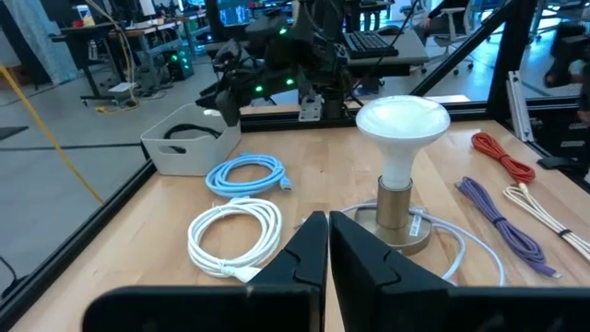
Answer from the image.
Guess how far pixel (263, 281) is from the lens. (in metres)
0.058 m or so.

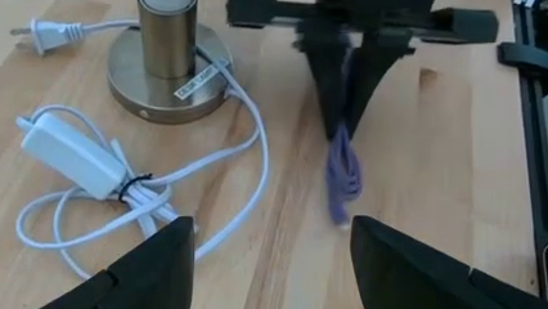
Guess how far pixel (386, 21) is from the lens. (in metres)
0.270 m or so.

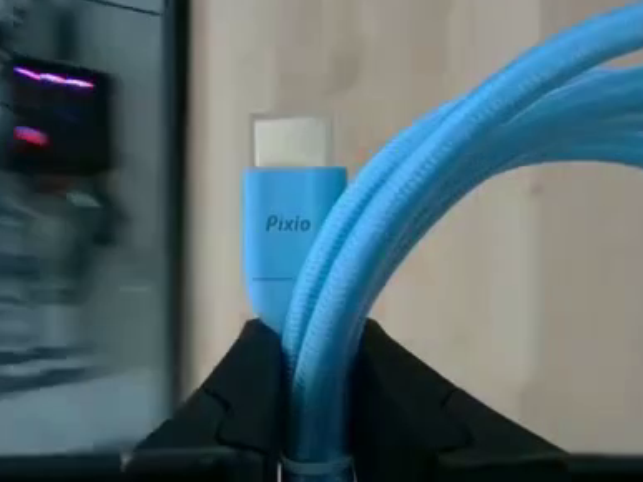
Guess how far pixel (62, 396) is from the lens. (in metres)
2.834 m or so.

